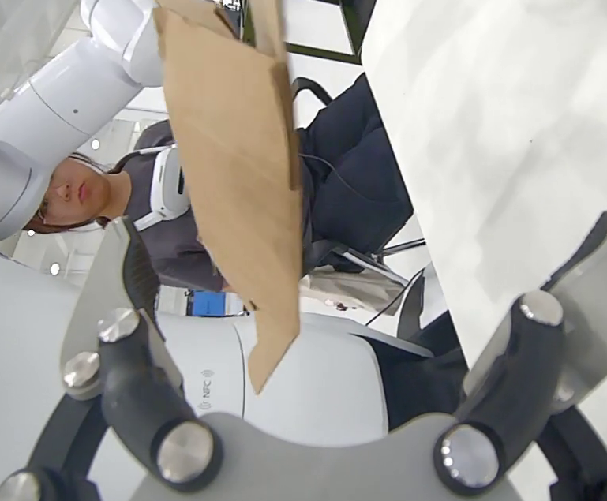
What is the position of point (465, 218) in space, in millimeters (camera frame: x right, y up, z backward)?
(159, 31, -358)

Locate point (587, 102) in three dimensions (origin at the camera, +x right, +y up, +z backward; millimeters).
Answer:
(188, 96, -214)

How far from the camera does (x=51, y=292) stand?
39.3cm

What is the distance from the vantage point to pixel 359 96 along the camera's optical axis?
0.779 m

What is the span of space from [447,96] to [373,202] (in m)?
0.379

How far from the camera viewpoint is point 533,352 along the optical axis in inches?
2.75

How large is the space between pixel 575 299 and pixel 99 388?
0.100 metres

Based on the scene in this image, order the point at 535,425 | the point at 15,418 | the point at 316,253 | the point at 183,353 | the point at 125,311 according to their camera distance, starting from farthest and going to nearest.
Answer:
1. the point at 316,253
2. the point at 183,353
3. the point at 15,418
4. the point at 125,311
5. the point at 535,425

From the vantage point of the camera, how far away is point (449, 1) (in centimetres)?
34.7

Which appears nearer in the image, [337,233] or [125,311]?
[125,311]

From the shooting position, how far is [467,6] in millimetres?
322

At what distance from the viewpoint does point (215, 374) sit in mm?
432

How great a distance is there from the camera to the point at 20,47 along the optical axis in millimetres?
4968

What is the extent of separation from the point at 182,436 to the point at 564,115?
0.291 meters

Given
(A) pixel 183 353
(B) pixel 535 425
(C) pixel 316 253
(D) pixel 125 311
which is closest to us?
(B) pixel 535 425

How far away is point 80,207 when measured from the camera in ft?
2.755

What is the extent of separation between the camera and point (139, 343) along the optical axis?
8.4 cm

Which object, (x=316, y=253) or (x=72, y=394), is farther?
(x=316, y=253)

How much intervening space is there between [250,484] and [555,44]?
314mm

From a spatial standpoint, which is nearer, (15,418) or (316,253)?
(15,418)

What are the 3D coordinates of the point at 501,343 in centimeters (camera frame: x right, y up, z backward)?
(4.0, -1.9, -7.5)

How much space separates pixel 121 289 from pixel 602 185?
0.265 metres

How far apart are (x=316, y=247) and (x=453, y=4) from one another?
56.7 cm
